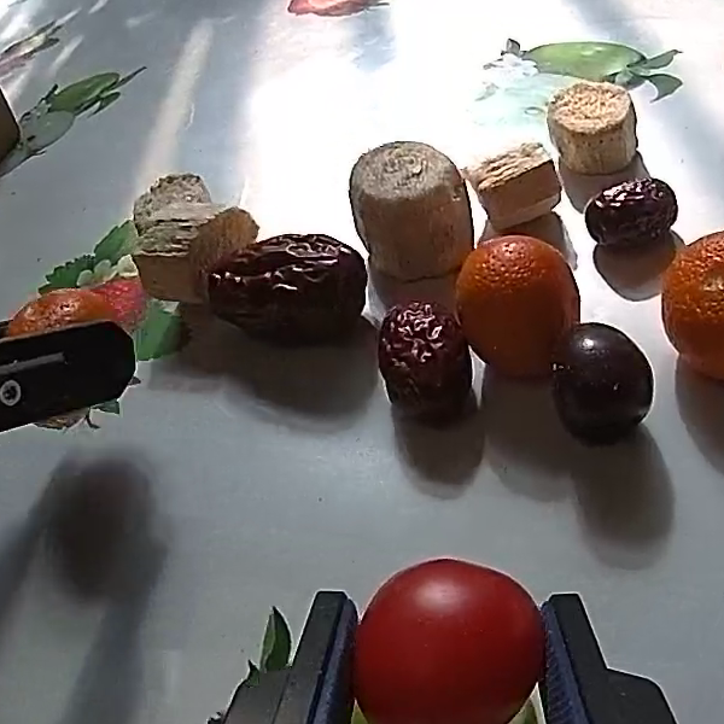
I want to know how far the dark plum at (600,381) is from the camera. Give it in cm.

The camera sees the dark plum at (600,381) at a depth of 14.8 centimeters.

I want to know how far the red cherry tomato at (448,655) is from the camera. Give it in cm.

The camera sees the red cherry tomato at (448,655) at a depth of 10.2 centimeters.

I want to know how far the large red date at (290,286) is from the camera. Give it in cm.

The camera sees the large red date at (290,286) at a depth of 17.8 centimeters.

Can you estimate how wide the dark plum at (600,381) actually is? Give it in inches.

The dark plum at (600,381) is approximately 0.8 inches in width.

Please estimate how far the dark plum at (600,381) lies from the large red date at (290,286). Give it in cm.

The segment joining the dark plum at (600,381) and the large red date at (290,286) has a length of 8.0 centimeters.

